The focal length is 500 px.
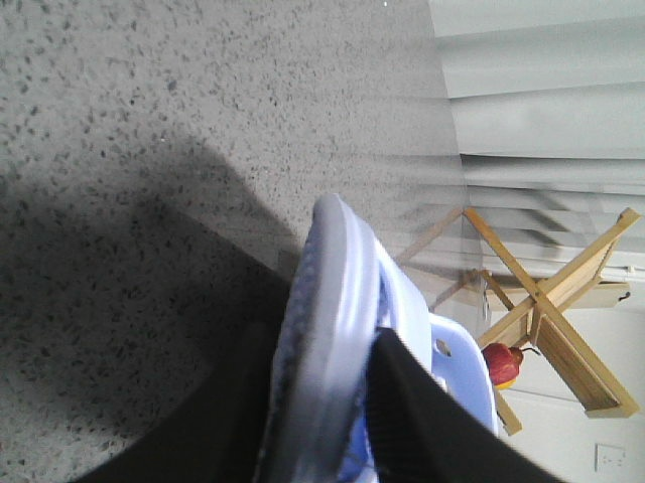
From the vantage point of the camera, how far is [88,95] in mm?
138

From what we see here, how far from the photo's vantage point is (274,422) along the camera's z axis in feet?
0.32

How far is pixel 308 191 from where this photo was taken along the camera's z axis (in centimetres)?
27.8

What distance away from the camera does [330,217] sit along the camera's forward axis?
119 millimetres

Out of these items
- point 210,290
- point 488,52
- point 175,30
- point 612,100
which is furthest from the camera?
point 612,100

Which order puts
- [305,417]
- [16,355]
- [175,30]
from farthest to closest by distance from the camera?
[175,30]
[16,355]
[305,417]

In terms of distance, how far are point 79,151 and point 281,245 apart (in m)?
0.13

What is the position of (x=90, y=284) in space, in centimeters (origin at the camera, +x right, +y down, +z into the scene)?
(-6.7, 1.8, 14.4)

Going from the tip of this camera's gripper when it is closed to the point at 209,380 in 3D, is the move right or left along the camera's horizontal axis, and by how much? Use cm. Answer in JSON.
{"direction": "left", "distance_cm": 1.9}

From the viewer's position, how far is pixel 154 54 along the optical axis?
160 mm

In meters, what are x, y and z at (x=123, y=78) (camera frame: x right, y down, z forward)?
(-0.059, -0.042, 0.149)

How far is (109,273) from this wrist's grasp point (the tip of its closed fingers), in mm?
74

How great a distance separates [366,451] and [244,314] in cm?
11.1

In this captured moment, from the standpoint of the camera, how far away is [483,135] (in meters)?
0.75

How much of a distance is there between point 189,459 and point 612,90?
713 millimetres

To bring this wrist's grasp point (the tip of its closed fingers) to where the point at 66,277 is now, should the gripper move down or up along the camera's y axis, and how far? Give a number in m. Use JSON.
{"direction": "up", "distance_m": 0.018}

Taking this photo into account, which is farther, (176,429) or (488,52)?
(488,52)

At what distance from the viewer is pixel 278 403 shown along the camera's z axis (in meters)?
0.10

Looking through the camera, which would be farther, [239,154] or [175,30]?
[239,154]

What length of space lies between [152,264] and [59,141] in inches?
2.02

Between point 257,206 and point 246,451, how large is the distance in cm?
15.3

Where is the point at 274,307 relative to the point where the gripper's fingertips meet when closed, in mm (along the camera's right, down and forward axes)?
(-24, 11, 136)

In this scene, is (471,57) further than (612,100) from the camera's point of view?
No

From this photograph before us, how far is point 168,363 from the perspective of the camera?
0.589 ft

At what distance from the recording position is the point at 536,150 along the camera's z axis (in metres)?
0.78

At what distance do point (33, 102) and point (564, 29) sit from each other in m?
0.57

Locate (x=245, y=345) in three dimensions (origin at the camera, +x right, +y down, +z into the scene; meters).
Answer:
(-0.016, 0.025, 0.100)
